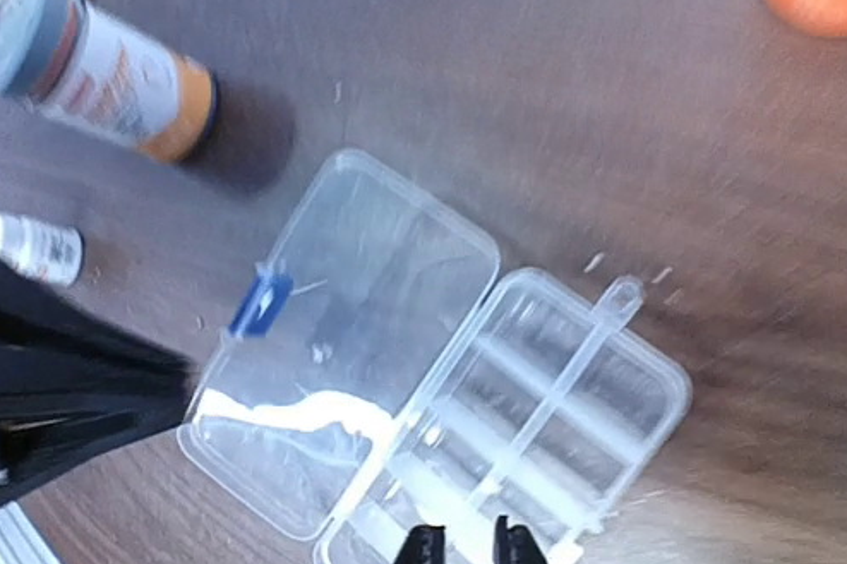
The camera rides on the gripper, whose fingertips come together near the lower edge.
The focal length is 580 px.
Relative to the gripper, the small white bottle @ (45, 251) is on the left.
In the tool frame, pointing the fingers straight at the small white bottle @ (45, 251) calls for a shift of 9.6 inches to the left and 1.3 inches down.
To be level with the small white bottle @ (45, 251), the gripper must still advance 7.5 inches.
